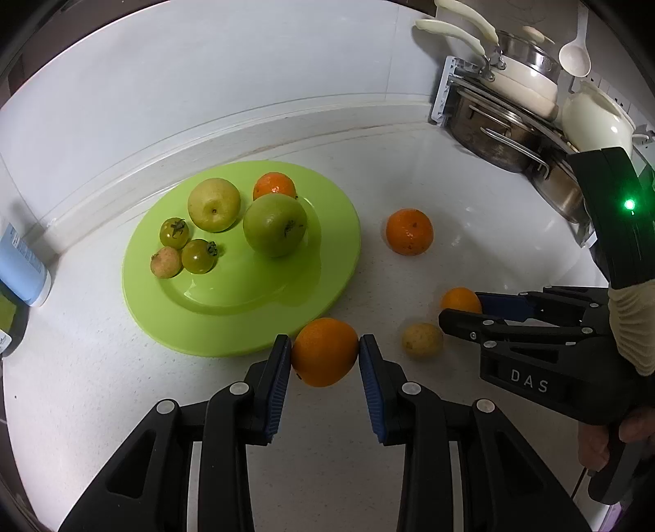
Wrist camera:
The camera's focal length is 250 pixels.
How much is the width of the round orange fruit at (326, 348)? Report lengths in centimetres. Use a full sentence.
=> To grasp the round orange fruit at (326, 348), the gripper must open about 3.4 centimetres.
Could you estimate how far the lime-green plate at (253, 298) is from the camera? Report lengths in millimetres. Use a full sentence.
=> Along the camera's viewing axis, the lime-green plate at (253, 298) is 183 millimetres out.
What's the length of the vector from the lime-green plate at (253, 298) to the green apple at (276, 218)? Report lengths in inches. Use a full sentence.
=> The direct distance between the lime-green plate at (253, 298) and the green apple at (276, 218) works out to 2.4 inches.
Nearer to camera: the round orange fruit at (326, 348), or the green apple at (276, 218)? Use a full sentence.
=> Of the round orange fruit at (326, 348) and the green apple at (276, 218), nearest the camera position is the round orange fruit.
